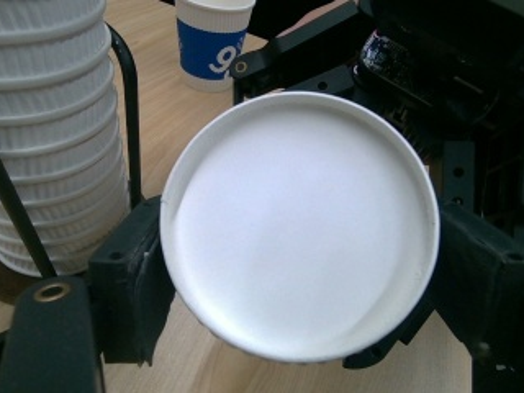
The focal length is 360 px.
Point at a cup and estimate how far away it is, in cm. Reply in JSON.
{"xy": [212, 20], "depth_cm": 32.9}
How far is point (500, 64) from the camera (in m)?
0.09
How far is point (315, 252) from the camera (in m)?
0.08
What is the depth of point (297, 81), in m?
0.15
